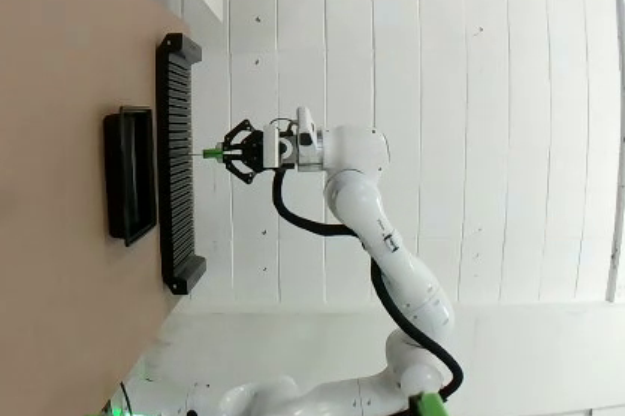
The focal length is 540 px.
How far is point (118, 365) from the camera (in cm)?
74.0
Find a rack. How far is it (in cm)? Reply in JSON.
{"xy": [175, 180], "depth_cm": 97.7}
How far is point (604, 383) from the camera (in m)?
2.168
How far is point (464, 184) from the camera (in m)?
2.028
